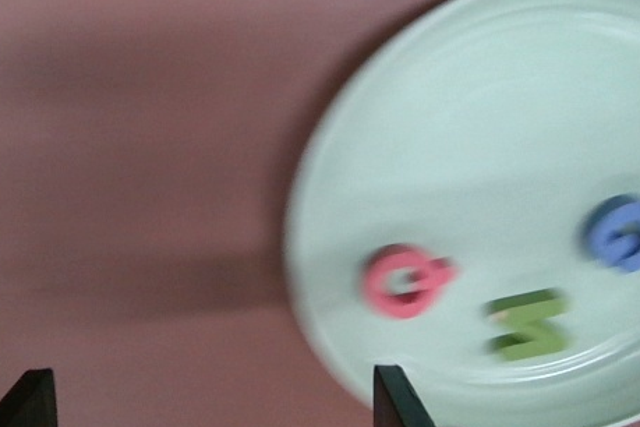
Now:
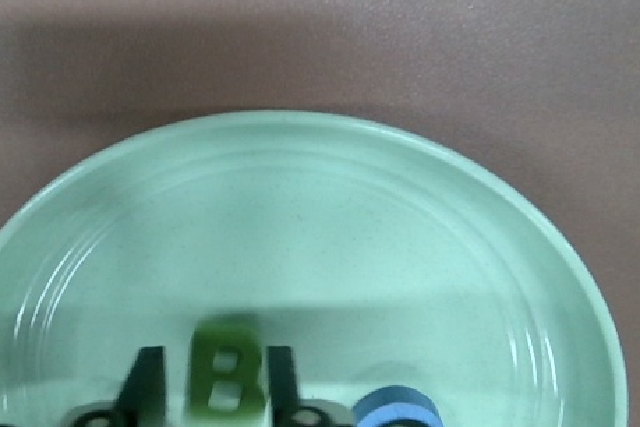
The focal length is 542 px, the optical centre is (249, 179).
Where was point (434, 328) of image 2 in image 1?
out of view
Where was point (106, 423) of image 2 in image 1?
on the gripper
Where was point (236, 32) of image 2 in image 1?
out of view
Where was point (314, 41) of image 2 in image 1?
out of view
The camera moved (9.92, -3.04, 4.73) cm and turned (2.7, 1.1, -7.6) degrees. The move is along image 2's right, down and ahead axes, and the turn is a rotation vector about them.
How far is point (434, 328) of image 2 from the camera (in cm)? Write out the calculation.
Same point in image 1: out of view, so can't triangulate
Estimated depth ≈ 16.9 cm
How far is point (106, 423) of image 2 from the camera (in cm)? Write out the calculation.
Same point in image 1: it moves with the camera, so can't triangulate
Estimated depth ≈ 11.5 cm
